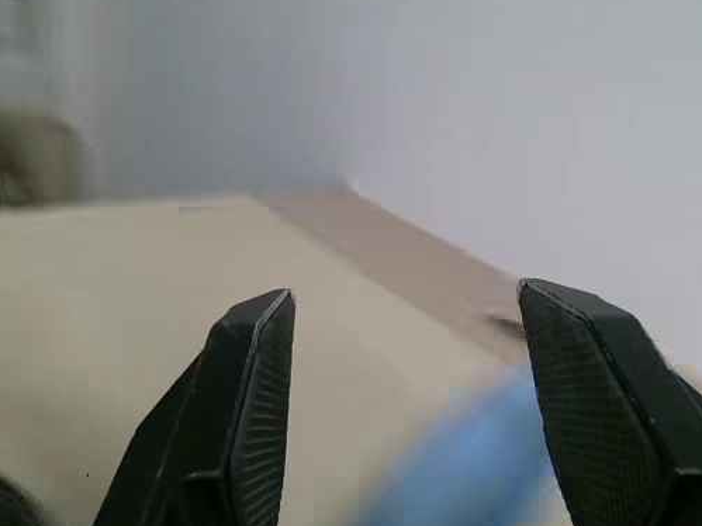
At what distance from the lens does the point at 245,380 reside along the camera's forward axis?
0.067 meters

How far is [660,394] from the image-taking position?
6.3 centimetres

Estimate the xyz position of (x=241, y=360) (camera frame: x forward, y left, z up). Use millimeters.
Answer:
(70, 14, -12)

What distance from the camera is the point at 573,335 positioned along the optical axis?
0.076m

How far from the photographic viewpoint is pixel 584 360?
72 mm

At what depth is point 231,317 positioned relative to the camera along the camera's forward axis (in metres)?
0.080

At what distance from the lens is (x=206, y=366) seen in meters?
0.070

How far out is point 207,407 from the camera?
6.4 centimetres

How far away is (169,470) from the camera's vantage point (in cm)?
5.8

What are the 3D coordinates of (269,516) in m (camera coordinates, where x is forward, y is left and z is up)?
(0.073, 0.011, -0.034)

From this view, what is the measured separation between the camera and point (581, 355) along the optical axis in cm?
7.3
